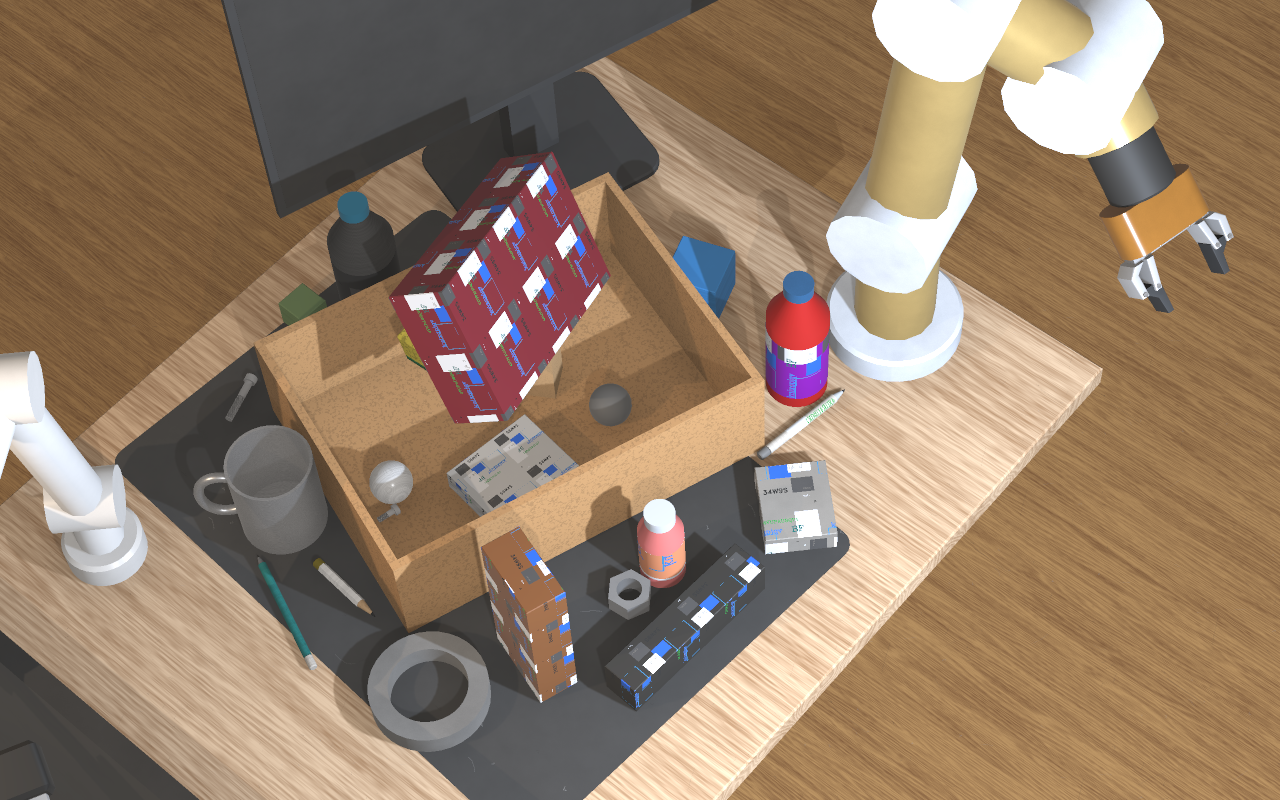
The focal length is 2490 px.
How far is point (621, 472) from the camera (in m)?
2.369
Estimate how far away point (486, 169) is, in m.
2.680
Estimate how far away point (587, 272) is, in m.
2.464
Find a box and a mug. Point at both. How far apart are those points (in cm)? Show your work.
Box: pixel (685, 627), depth ≈ 232.5 cm
Mug: pixel (271, 489), depth ≈ 247.4 cm
Offset in the image plane ≈ 42.6 cm
Depth offset = 247.4 - 232.5 = 14.9 cm
Distance = √(offset in the image plane² + depth offset²) = √(42.6² + 14.9²) = 45.1 cm
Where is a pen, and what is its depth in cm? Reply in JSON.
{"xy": [286, 614], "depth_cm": 239.0}
